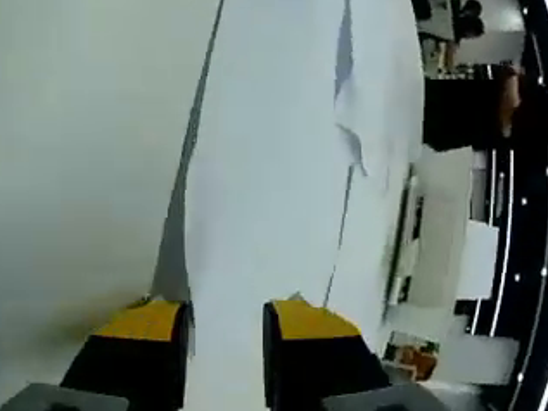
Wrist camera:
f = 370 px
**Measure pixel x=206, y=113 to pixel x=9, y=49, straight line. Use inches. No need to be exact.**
3 in

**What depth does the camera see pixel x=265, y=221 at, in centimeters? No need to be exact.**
18 cm

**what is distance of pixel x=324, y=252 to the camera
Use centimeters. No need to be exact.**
28 cm

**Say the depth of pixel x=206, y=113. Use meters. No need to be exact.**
0.13 m

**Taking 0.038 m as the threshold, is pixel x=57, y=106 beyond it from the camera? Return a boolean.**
true

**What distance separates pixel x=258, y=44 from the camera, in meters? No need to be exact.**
0.16 m

